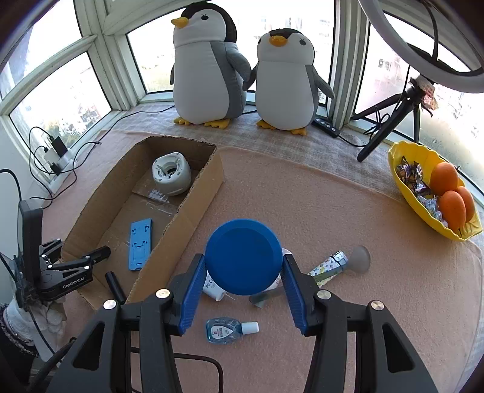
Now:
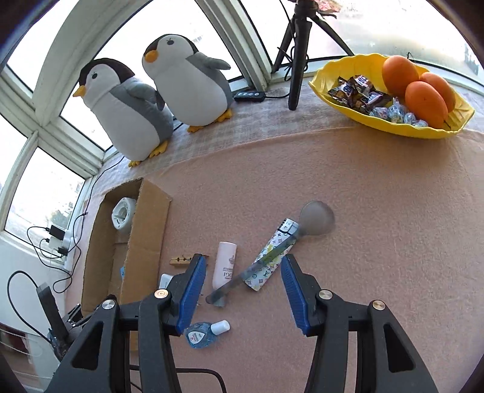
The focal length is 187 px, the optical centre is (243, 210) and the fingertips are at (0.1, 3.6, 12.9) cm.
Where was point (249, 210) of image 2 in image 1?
[308, 229]
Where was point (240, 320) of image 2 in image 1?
[271, 325]
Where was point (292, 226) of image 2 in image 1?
[343, 259]
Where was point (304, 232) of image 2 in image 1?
[349, 267]
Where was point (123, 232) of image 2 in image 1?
[155, 187]
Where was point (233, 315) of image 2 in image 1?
[266, 319]
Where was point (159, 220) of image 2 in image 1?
[209, 195]
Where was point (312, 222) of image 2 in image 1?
[358, 262]
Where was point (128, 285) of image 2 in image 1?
[158, 252]
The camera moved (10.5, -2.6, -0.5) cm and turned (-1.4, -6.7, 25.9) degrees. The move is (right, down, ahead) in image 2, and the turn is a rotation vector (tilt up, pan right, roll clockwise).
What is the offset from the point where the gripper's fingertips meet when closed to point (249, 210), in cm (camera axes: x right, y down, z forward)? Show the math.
Match in image 1: (308, 229)
Lens distortion: small
Without the rotation = (308, 229) rotated by (1.4, 6.7, -25.9) degrees = (334, 189)
Shift in x = 334 − 249 = 85 px
Pixels from centre = 334 − 243 = 91 px
Depth = (focal length × move right − pixels from centre × move ahead) ÷ shift = (187 × 10.5 − 91 × (-0.5)) ÷ 85 = (1963.5 − (-45.5)) ÷ 85 = 2009 ÷ 85 = 23.6 cm
Right of the camera = (x − centre x) × depth ÷ focal length = (249 − 243) × 23.6 ÷ 187 = 0.8 cm
Down from the camera = (y − centre y) × depth ÷ focal length = (210 − 210) × 23.6 ÷ 187 = 0.0 cm
From the fingertips = (right, down, depth) − fingertips = (0.8, 0.0, 23.6) − (0.1, 3.6, 12.9) = (0.7, -3.6, 10.7) cm
Between the fingers? no
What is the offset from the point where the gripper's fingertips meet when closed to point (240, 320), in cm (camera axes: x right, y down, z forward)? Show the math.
Match in image 1: (271, 325)
Lens distortion: too large to triangulate
Estimated depth ≈ 17.6 cm
Right of the camera ≈ -0.2 cm
Down from the camera ≈ 11.9 cm
From the fingertips = (right, down, depth) − fingertips = (-0.2, 11.9, 17.6) − (0.1, 3.6, 12.9) = (-0.3, 8.3, 4.7) cm
Between the fingers? no
